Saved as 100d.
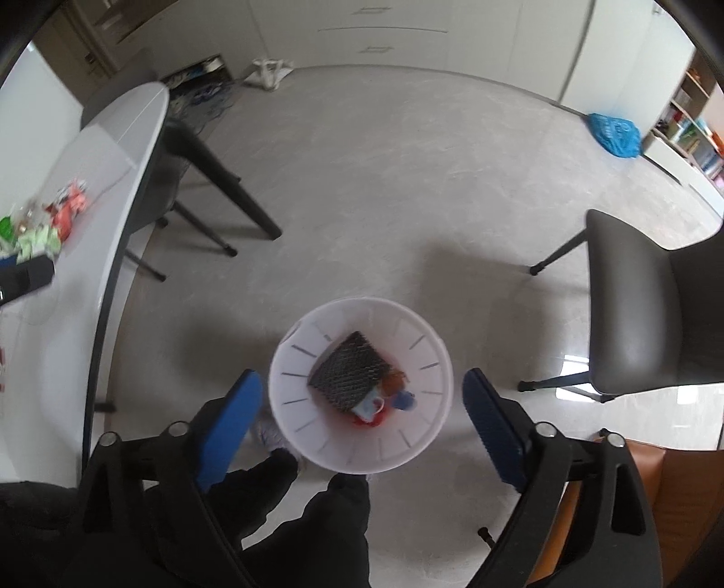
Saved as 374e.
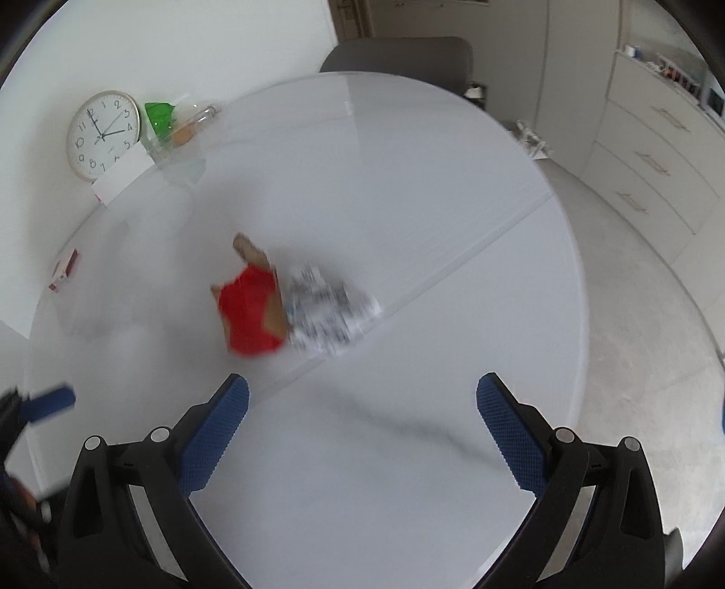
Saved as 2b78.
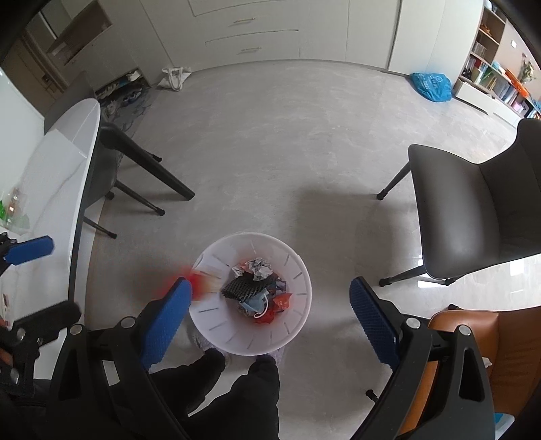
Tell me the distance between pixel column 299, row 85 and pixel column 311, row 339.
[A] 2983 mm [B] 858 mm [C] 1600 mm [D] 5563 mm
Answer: [C] 1600 mm
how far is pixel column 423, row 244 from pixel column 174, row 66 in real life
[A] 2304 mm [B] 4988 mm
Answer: [A] 2304 mm
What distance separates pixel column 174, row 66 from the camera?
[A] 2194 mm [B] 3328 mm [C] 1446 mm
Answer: [C] 1446 mm
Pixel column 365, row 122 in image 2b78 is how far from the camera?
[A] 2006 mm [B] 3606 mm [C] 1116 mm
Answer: [C] 1116 mm
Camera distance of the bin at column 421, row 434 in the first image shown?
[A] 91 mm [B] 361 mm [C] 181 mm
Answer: [B] 361 mm
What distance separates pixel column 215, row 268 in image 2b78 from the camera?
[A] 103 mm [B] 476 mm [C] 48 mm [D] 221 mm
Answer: [B] 476 mm
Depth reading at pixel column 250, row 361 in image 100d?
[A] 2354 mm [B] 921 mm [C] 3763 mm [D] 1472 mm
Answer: [B] 921 mm
